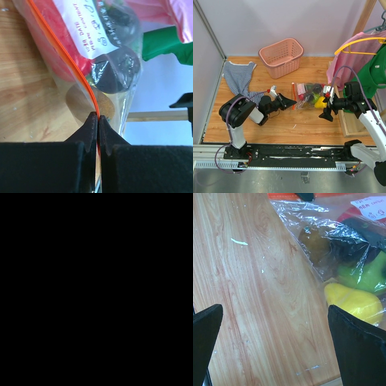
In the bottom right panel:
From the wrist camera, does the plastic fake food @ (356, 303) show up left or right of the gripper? Right.
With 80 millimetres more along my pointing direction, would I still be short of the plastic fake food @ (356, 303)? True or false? false
